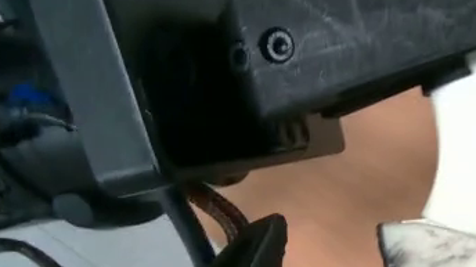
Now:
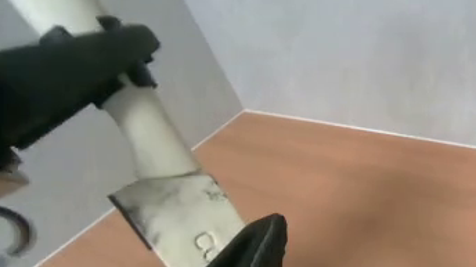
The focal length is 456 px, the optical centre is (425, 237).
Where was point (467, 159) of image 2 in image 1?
out of view
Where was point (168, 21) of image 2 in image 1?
out of view
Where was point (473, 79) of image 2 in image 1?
out of view
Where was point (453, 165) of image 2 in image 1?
out of view
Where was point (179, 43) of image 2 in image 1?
out of view
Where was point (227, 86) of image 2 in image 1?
out of view
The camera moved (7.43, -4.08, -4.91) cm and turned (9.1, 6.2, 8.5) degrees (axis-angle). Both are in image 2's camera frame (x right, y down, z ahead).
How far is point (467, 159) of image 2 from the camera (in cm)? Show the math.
In image 1: out of view, so can't triangulate
Estimated depth ≈ 79.9 cm
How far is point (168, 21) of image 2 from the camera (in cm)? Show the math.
In image 1: out of view, so can't triangulate
Estimated depth ≈ 94.3 cm
